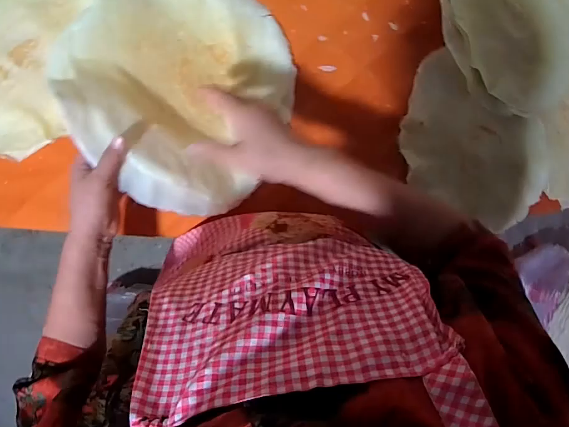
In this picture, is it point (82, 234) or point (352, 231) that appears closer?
point (82, 234)

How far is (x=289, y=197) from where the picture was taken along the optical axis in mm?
582

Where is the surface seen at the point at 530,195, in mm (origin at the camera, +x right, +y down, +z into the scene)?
(541, -13, 713)

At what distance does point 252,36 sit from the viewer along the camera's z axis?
0.55m

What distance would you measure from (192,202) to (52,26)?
36.7 centimetres

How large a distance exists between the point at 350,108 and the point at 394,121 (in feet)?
0.28

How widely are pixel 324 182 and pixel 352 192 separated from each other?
3.2 centimetres

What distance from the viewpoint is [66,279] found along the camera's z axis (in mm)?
374

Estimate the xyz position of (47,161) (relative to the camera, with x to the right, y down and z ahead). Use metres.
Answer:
(-0.362, -0.072, 0.508)

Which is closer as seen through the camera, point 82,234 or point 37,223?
point 82,234

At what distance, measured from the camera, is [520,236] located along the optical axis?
5.856ft

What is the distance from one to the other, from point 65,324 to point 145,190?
187 millimetres

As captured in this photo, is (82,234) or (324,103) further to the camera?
(324,103)

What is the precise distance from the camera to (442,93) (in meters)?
0.63

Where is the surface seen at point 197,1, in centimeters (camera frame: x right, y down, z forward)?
(-12.8, -32.9, 52.3)

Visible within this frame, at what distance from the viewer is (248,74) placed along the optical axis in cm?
55.0

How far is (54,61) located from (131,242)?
0.95m

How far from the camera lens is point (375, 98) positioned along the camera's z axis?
0.61 meters

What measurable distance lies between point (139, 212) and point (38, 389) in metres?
0.30

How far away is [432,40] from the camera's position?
2.067 feet

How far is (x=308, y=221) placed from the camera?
1.521ft
